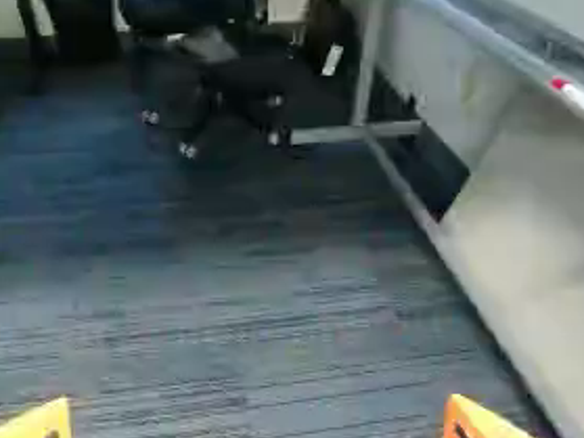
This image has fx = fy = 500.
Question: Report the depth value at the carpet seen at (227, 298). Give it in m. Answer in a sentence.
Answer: The distance from the camera to the carpet seen at (227, 298) is 1.42 meters.

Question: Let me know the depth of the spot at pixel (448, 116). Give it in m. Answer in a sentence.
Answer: From where the picture was taken, the spot at pixel (448, 116) is about 1.98 meters away.

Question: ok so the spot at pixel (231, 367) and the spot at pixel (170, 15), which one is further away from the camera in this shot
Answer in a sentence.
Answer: Of the pair the spot at pixel (231, 367) and the spot at pixel (170, 15), the one farther out is the spot at pixel (170, 15).

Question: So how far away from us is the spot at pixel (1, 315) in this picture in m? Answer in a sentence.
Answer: Seen from the camera, the spot at pixel (1, 315) lies at a depth of 1.31 meters.

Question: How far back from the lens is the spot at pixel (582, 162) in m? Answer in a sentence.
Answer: The spot at pixel (582, 162) lies at roughly 1.18 meters from the camera.

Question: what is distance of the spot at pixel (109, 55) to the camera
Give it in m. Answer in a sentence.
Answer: The estimated depth of the spot at pixel (109, 55) from the camera is 2.92 meters.

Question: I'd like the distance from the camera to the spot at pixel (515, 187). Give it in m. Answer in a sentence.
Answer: Along the camera's viewing axis, the spot at pixel (515, 187) is 1.39 meters out.

